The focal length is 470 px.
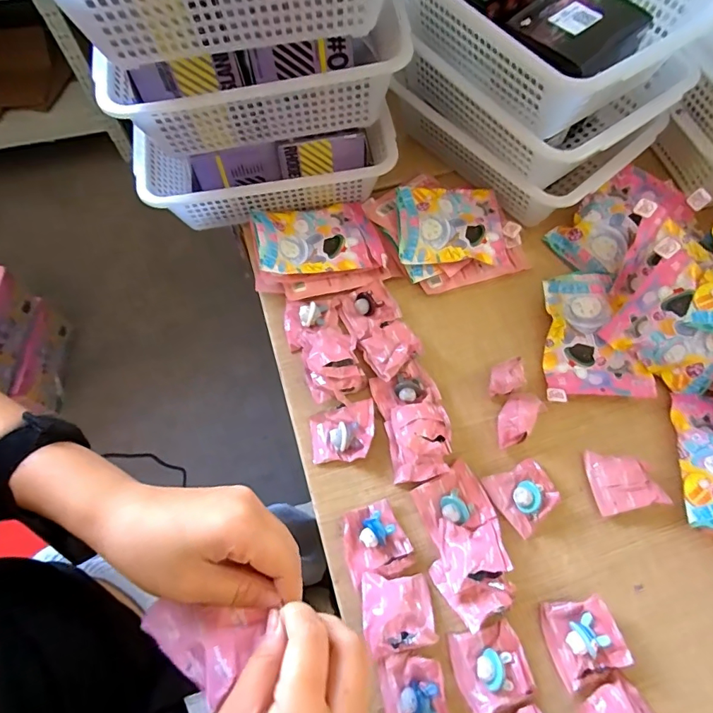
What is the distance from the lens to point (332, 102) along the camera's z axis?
0.552 m

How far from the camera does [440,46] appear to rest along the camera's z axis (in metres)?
0.612

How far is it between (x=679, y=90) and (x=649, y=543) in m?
0.541

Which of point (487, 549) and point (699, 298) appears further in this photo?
point (699, 298)

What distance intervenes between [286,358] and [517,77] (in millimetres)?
433

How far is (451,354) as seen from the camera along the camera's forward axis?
62.5cm

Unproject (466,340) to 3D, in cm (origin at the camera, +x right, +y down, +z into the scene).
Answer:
(15.1, -2.2, 63.5)

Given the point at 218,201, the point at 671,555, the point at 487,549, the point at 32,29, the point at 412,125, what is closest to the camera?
the point at 487,549

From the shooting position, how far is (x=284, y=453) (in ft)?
4.401

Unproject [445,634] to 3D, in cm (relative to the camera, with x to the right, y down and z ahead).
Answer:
(9.4, 29.7, 49.7)

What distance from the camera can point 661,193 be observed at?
64.0cm

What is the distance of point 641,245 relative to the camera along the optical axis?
1.937 feet

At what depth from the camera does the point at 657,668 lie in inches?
18.78

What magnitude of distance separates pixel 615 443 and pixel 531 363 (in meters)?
0.141

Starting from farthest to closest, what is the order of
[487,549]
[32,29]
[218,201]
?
[32,29] → [218,201] → [487,549]

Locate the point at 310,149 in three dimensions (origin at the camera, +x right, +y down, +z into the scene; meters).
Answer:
(-0.061, -0.275, 0.619)

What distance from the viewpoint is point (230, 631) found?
9.95 inches

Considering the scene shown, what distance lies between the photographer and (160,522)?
249 mm

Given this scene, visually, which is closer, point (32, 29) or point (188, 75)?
point (188, 75)

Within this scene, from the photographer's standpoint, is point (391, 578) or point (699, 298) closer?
point (391, 578)

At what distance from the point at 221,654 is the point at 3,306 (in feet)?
4.055

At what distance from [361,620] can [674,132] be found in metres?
0.785

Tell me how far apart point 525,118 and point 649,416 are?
0.402 m
